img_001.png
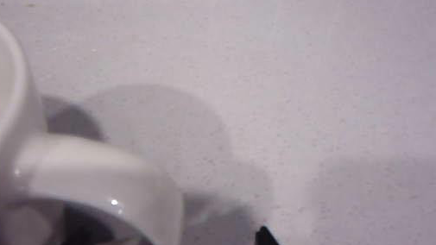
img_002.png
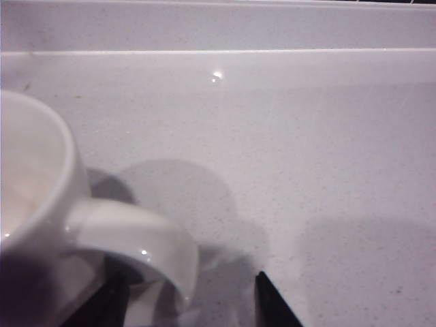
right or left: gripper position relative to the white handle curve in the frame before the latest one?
Right.
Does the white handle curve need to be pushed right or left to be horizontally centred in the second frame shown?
Right.
